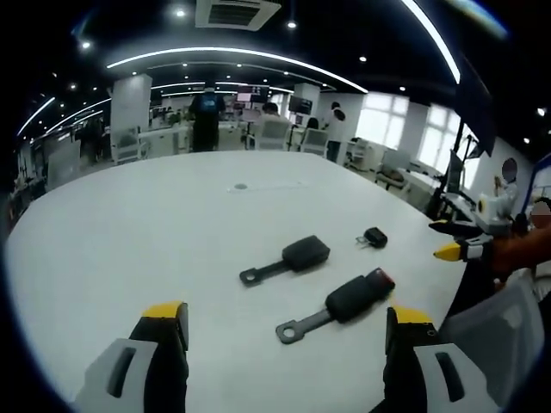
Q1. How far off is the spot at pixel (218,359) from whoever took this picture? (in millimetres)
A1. 154

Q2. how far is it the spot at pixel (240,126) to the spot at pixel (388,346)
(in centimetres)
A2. 347.2

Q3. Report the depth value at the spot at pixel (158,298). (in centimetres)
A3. 19.9

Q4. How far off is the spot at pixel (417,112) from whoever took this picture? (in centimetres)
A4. 309.9

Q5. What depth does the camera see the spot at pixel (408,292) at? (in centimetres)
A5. 27.3

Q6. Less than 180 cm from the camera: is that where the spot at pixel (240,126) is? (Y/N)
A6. N

